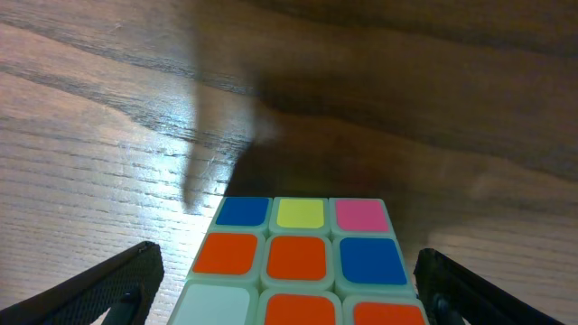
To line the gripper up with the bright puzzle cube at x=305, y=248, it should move 5 mm to the right and 17 mm up.
